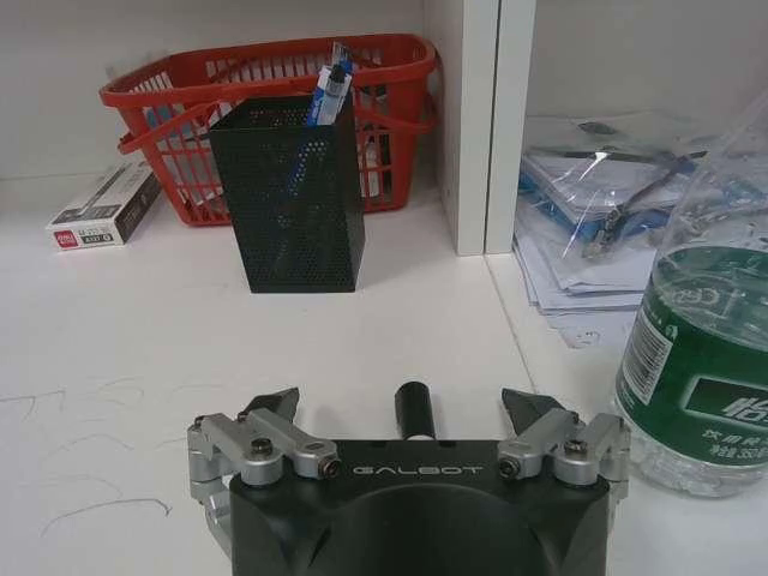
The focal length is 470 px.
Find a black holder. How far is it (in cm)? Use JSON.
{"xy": [289, 174], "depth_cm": 26.6}
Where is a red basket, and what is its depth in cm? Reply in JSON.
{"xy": [169, 101], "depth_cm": 31.7}
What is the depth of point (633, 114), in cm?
50.4
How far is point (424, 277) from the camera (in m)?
0.318
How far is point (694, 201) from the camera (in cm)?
13.8
